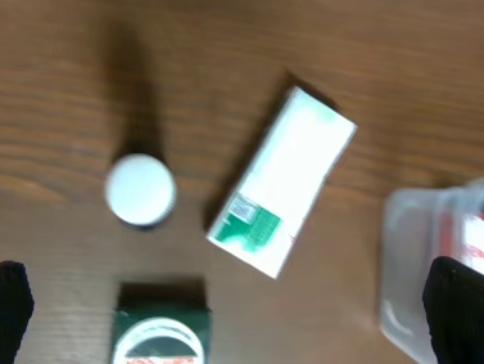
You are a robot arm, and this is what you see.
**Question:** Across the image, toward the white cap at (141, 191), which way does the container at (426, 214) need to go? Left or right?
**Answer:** left

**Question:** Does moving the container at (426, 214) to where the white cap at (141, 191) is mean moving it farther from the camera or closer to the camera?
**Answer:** closer

